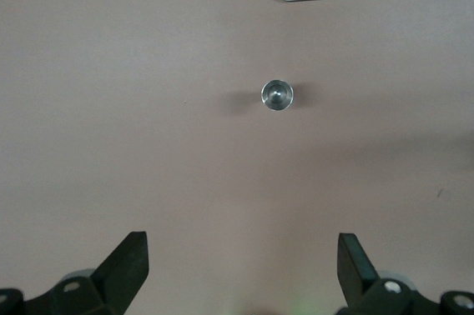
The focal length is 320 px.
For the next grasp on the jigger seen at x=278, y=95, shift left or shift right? Right
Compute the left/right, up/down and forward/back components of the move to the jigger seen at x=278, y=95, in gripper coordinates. 33 mm to the right; 86 mm up; 339 mm forward
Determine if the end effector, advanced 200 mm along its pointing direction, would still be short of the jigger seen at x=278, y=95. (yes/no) Yes
